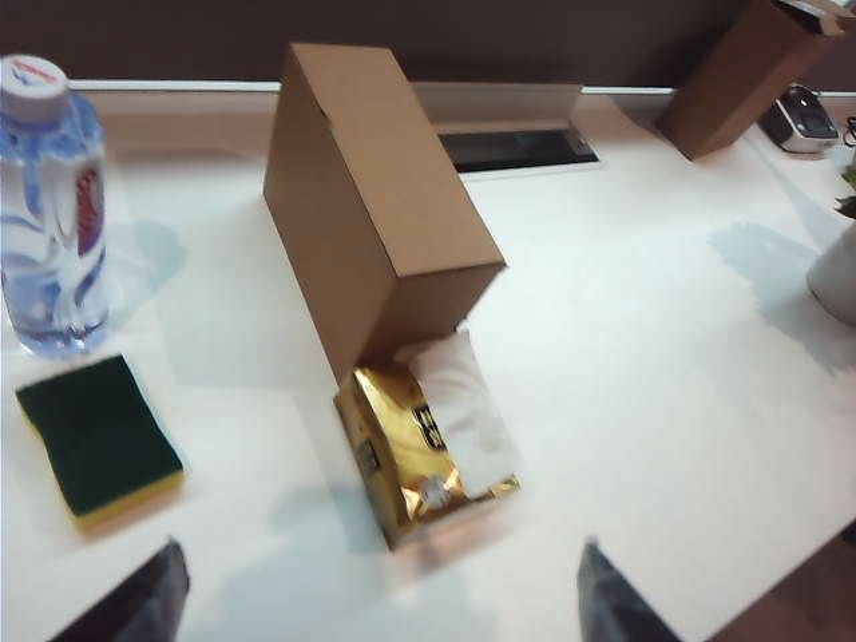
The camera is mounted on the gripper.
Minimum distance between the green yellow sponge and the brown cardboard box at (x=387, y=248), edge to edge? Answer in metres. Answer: 0.14
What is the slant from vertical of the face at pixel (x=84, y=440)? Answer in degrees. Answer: 90
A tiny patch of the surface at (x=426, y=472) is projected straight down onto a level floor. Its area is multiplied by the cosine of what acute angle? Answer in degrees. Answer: 16
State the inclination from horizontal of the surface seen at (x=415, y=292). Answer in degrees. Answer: 90
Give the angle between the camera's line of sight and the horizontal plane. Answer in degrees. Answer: 50
